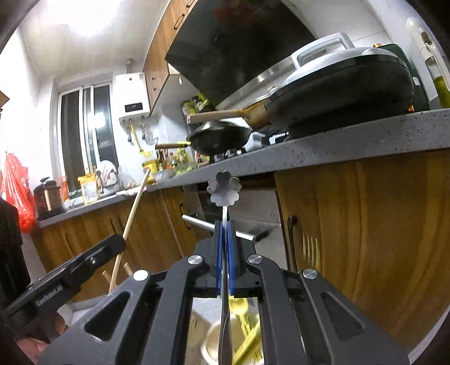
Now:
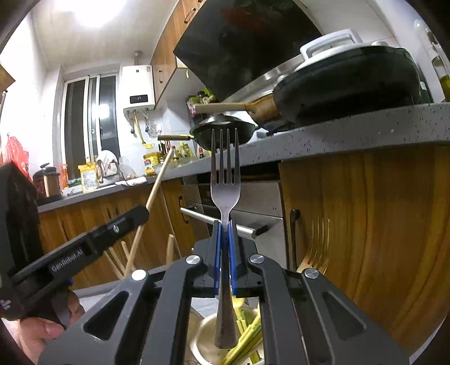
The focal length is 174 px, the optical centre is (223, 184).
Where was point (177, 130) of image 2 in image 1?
[173, 136]
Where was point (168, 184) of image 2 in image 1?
[168, 192]
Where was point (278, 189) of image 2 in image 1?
[275, 197]
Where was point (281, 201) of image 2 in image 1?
[278, 208]
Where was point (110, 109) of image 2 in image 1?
[106, 118]
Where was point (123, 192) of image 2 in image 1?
[125, 202]
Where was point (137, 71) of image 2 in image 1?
[130, 79]
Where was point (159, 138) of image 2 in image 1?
[156, 147]
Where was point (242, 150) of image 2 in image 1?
[237, 160]
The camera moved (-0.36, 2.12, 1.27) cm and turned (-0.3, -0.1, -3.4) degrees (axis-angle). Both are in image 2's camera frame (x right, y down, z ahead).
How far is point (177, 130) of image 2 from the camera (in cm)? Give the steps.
Match in image 1: (173, 136)
Lens distortion: small
Without the rotation = (173, 136) rotated by (0.3, 0.1, 3.4) degrees = (176, 132)
Disparity in y = 132 − 130 = 2 px, too small to triangulate
Depth by eye ≈ 161.6 cm
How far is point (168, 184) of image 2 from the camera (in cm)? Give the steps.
Match in image 1: (168, 192)
Lens distortion: small
Without the rotation = (168, 192) rotated by (0.3, 0.1, 3.4) degrees = (168, 188)
Disparity in y = 188 − 184 = 4 px, too small to triangulate
Depth by eye ≈ 118.3 cm
